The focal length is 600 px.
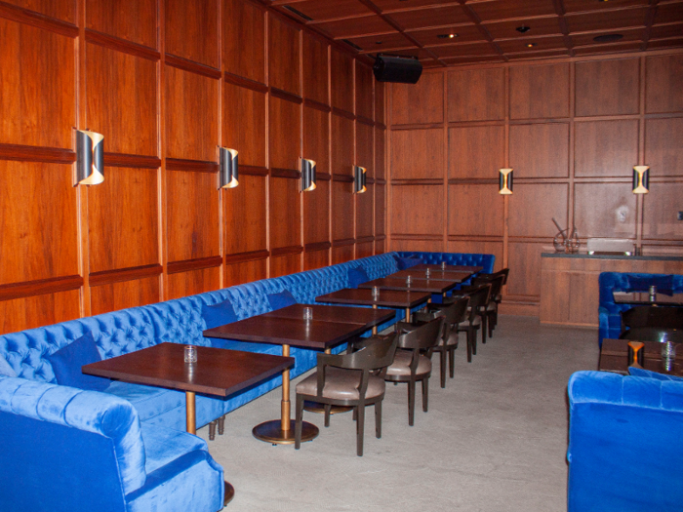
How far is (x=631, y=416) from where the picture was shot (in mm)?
2557

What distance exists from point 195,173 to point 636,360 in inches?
152

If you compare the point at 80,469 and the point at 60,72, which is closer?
the point at 80,469

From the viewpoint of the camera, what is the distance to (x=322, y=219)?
779 centimetres

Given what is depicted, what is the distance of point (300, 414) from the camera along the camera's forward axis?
4051 mm

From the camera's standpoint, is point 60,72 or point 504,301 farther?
point 504,301

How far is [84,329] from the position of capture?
12.9 ft

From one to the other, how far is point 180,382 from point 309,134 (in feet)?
15.8

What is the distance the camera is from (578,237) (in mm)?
9219

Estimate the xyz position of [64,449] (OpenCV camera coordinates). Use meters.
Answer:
(-1.16, 0.81, 2.50)

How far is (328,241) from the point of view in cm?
799

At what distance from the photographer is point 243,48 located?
19.7 ft

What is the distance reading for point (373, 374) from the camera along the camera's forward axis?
4328mm

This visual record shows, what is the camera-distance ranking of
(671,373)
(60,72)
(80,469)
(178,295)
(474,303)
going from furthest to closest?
(474,303) > (178,295) > (60,72) > (671,373) > (80,469)

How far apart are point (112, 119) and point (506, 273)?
572cm

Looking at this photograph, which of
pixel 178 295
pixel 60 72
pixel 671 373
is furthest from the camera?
pixel 178 295

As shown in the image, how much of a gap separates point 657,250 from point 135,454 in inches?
335

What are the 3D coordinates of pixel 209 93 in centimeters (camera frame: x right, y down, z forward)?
(-123, -151, 552)

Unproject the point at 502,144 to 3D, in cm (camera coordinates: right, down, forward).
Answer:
(258, -179, 957)

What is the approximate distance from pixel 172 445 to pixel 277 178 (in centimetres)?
413

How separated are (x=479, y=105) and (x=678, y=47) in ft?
9.39

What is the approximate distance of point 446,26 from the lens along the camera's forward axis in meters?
7.43

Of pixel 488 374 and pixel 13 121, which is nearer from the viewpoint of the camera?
pixel 13 121
